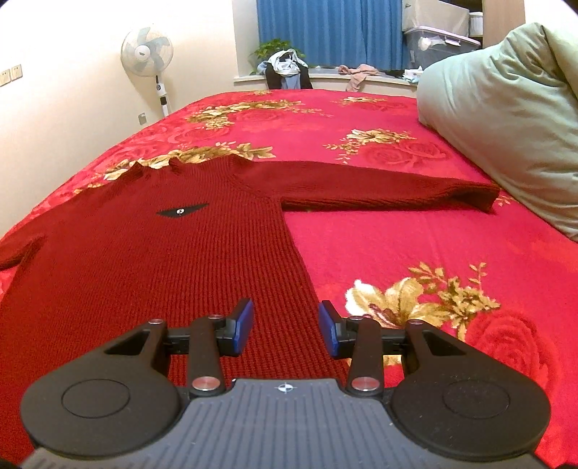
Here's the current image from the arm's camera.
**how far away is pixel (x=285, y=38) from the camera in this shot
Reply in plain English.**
Pixel (x=285, y=38) is at a depth of 2011 millimetres.

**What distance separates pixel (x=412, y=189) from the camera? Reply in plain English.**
The depth of pixel (x=412, y=189) is 426 millimetres.

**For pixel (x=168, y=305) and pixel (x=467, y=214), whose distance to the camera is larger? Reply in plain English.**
Of pixel (x=168, y=305) and pixel (x=467, y=214), the camera is farther from pixel (x=467, y=214).

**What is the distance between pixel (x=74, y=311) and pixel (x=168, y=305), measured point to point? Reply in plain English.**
Measured in 3D, the distance from pixel (x=74, y=311) to pixel (x=168, y=305) is 141 millimetres.

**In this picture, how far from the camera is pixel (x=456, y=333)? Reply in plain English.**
Pixel (x=456, y=333) sits 229 millimetres from the camera.

